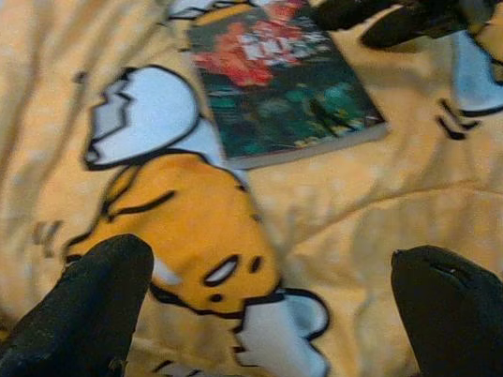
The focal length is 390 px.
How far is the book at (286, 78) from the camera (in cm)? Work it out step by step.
Real size ≈ 13.4 cm
Edges: (209, 104), (345, 60)
Size in the image = √((345 − 209)² + (104 − 60)²) = 143 px
Depth = focal length × real size ÷ size in the image = 390 × 13.4 ÷ 143 = 36.5 cm
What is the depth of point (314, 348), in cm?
31.3
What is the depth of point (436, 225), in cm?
33.0
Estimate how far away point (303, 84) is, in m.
0.344
